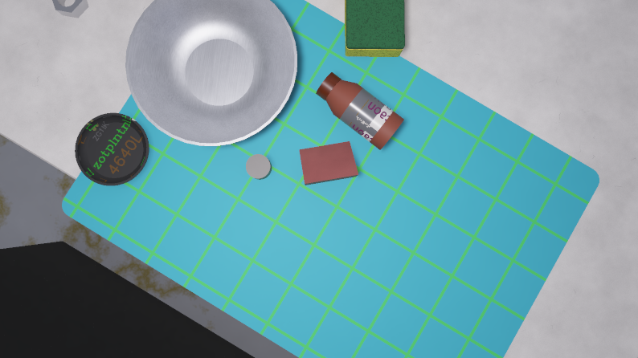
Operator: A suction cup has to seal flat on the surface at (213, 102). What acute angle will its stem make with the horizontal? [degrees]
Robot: 89°
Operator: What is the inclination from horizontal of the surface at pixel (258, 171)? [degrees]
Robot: 0°
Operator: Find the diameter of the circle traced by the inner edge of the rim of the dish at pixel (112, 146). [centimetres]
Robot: 7.7 centimeters
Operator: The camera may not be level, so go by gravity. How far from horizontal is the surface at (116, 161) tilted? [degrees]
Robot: 0°
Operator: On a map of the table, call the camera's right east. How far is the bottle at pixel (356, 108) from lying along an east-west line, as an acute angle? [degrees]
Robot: 38°
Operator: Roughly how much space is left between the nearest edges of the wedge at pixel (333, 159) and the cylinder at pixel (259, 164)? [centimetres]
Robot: 3.4 centimeters
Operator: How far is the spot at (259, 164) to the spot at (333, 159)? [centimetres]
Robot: 8.2 centimeters
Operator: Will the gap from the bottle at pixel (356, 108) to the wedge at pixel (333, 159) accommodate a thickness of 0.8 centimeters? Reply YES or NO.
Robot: YES
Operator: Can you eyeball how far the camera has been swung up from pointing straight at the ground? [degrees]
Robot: 3°
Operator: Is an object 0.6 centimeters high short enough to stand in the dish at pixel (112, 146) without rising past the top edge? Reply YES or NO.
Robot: YES
